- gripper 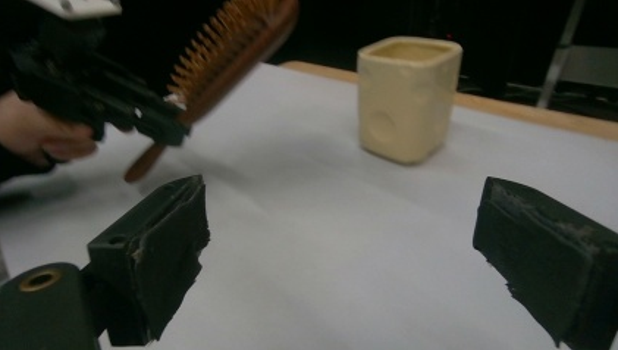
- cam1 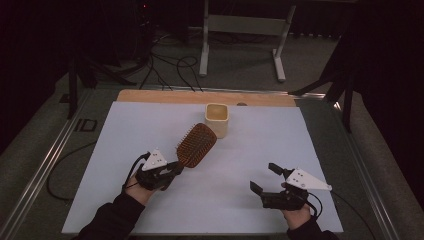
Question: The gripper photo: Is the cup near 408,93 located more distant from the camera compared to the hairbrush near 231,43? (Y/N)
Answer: Y.

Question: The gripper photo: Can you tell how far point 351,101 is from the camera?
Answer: About 49.0 centimeters.

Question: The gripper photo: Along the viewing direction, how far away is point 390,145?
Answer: About 33.4 centimeters.

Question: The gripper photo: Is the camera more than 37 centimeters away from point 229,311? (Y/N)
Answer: N.

